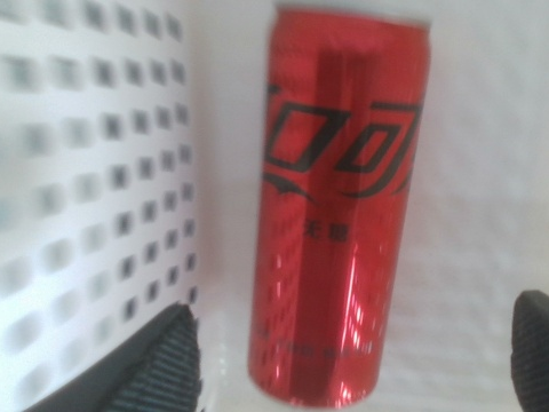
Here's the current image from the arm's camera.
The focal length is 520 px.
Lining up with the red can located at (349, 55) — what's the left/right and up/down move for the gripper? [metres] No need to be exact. 0.00 left; 0.05 up
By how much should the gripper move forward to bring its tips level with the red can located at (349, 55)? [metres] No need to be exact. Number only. 0.07
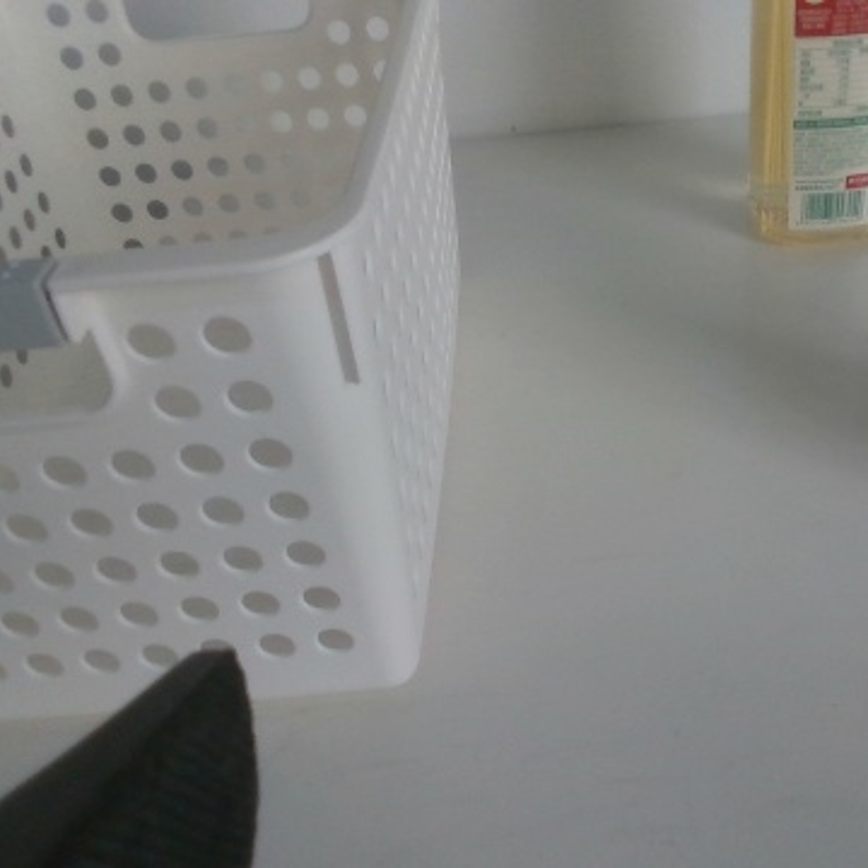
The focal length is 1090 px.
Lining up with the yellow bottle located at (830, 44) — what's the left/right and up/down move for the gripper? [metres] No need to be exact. 0.10 right; 0.05 up
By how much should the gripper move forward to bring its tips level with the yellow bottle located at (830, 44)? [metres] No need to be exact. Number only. 0.33
